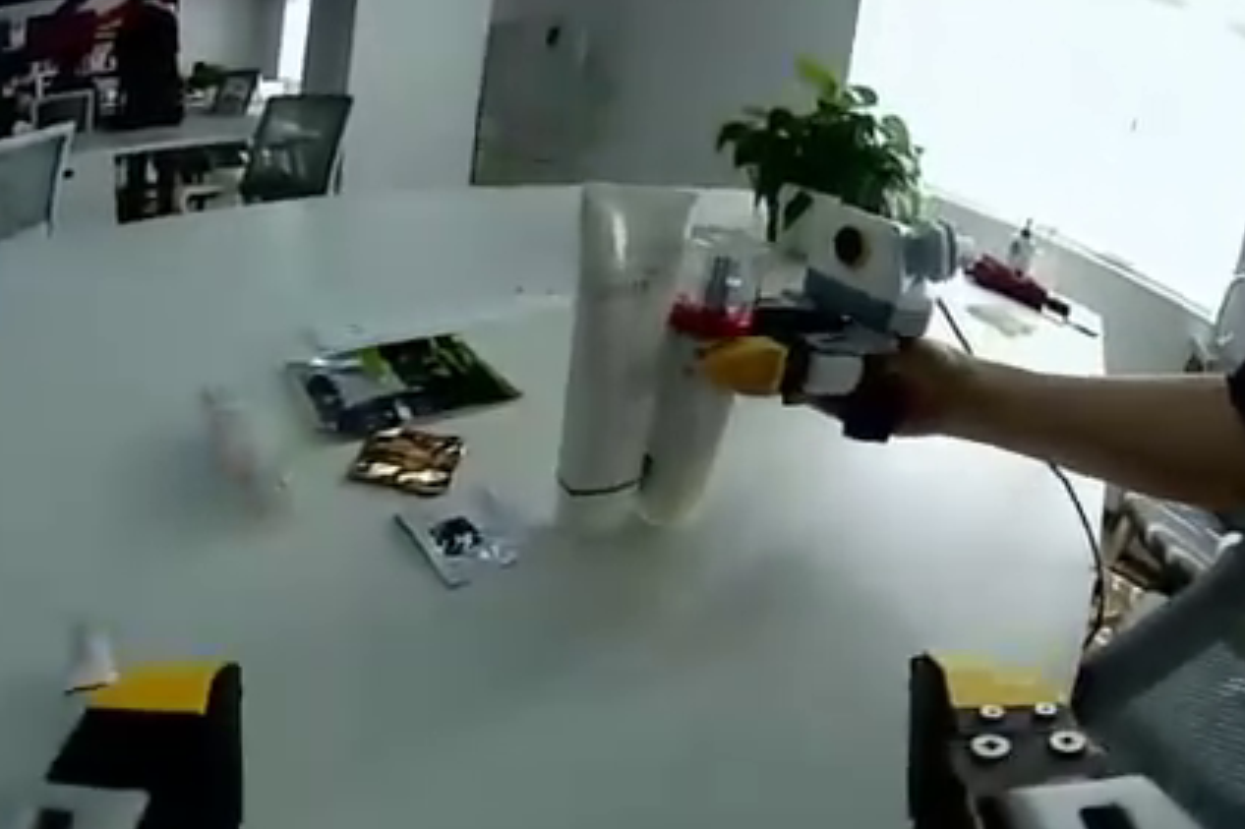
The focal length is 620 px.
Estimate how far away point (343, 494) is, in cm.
33.4
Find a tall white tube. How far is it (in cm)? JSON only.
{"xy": [632, 228], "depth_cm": 26.2}
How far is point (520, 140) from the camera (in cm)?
352.8
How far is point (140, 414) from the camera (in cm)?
36.2
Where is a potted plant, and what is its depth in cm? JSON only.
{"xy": [842, 148], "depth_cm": 92.5}
